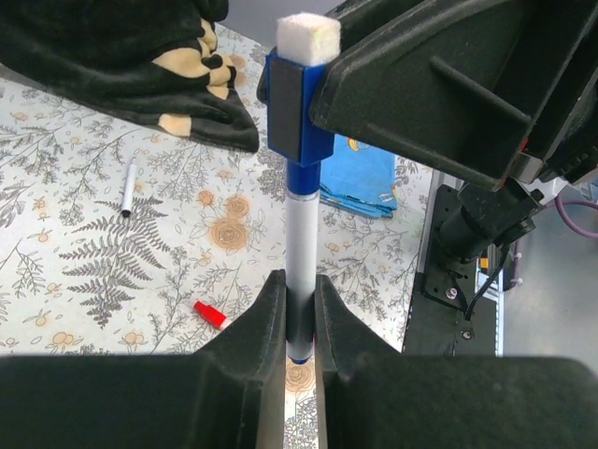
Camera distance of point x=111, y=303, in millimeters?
I'd estimate 394 millimeters.
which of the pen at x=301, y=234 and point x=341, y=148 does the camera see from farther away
Looks like point x=341, y=148.
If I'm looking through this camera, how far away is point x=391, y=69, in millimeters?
Point x=391, y=69 sits about 89 millimeters away.
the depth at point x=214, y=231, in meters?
Roughly 0.469 meters.
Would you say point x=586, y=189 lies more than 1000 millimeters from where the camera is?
no
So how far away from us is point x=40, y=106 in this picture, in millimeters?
496 millimeters.
